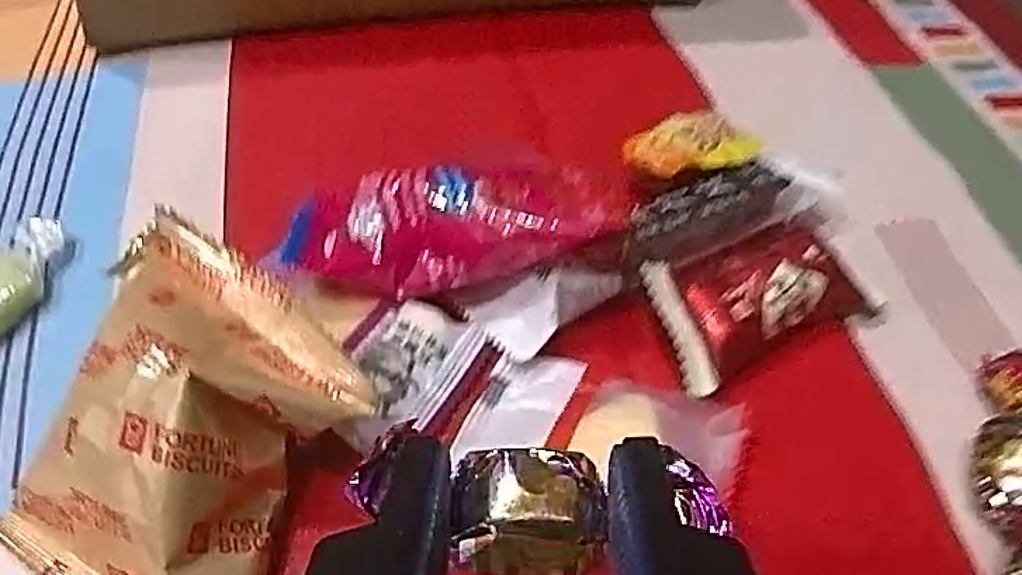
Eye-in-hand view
Pulled directly away from the camera, would the gold foil candy near [529, 526] lead the way ahead of the pink pack near [454, 225]?
Answer:
No
To grab the pink pack near [454, 225] from the side while staying clear of the red pack near [754, 301], approach from its right or left side, camera's view?
Answer:
Left
Would the NumPy slice img[:, :img.shape[1] // 2] include the red pack near [754, 301]?
Answer:
No
Consider two statements: the pink pack near [454, 225] is to the right of the red-gold candy near [1010, 463], and the pink pack near [454, 225] is to the left of the red-gold candy near [1010, 463]. Which statement holds, the first claim or the second claim?
Answer:
The second claim
When passing the red-gold candy near [1010, 463] over to the gold foil candy near [529, 526], does the object travel leftward in the photo?
Answer:
Yes
